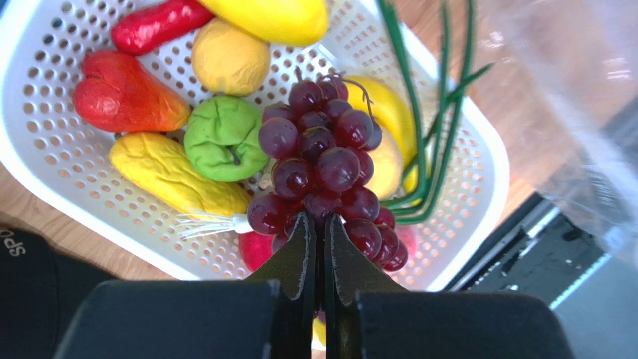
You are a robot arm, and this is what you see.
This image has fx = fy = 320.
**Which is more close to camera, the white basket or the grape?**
the grape

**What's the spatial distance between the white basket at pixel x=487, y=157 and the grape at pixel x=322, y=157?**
around 189 mm

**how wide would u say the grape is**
around 18 mm

